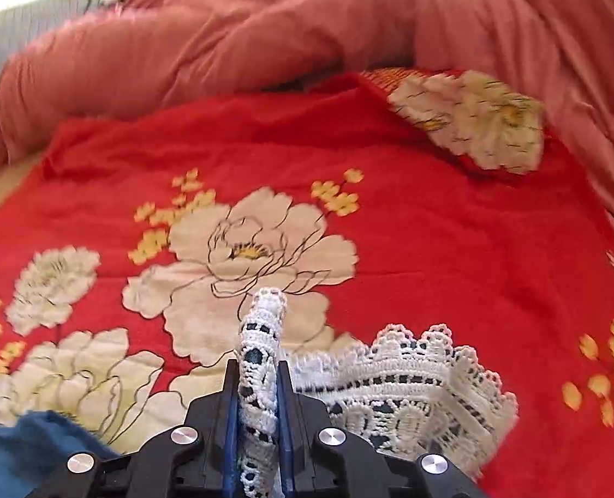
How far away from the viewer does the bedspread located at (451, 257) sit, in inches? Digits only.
9.0
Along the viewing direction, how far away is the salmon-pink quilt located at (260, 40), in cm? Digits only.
35.2
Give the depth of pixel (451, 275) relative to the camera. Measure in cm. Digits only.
21.7
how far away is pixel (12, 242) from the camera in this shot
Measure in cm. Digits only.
29.4
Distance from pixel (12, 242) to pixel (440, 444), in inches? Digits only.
18.2
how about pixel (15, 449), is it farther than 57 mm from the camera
yep
